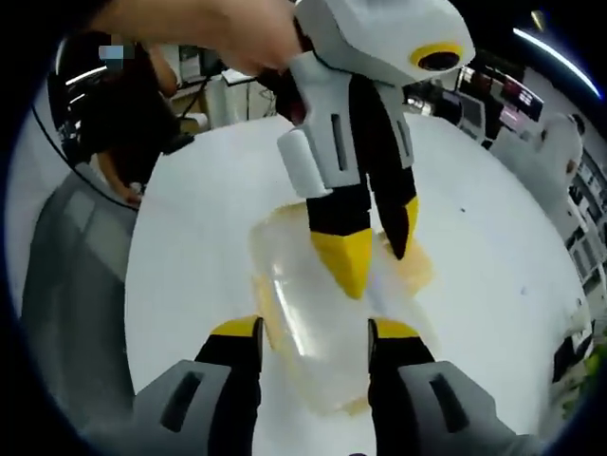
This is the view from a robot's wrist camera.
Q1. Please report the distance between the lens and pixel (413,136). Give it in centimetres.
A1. 50.0 centimetres

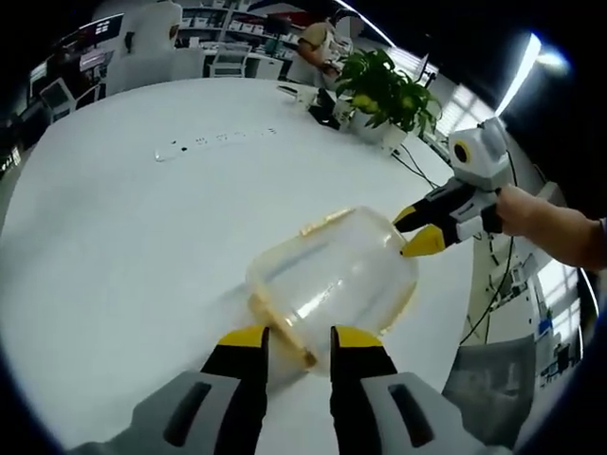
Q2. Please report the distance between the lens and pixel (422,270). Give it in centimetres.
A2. 31.9 centimetres

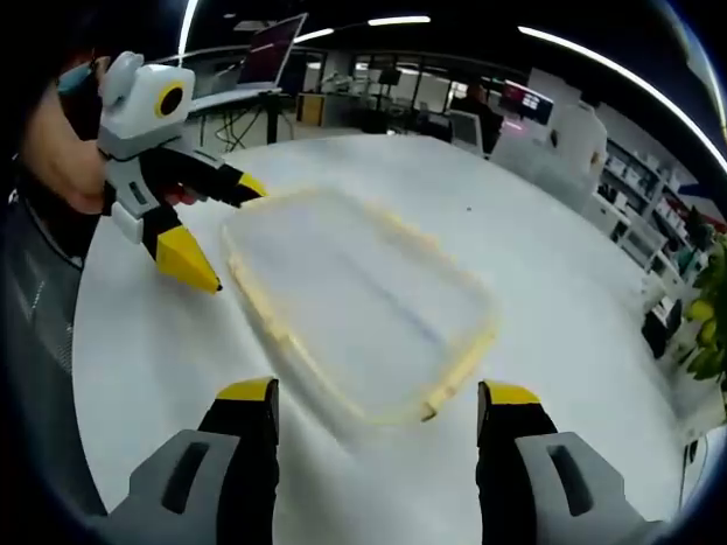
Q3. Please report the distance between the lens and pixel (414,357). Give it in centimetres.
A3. 17.4 centimetres

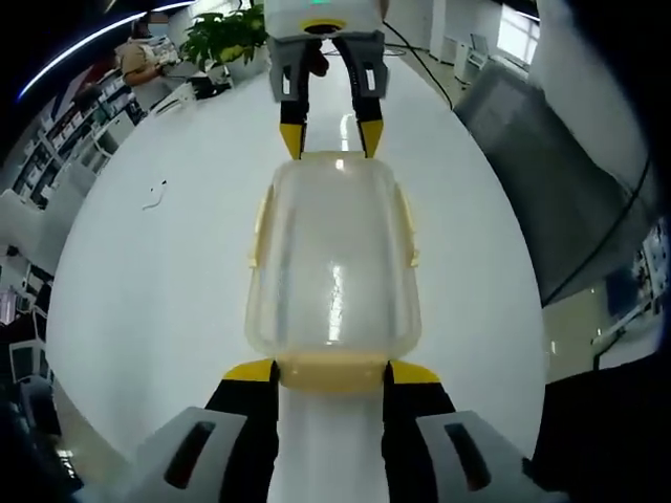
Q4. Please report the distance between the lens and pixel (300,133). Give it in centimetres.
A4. 17.3 centimetres

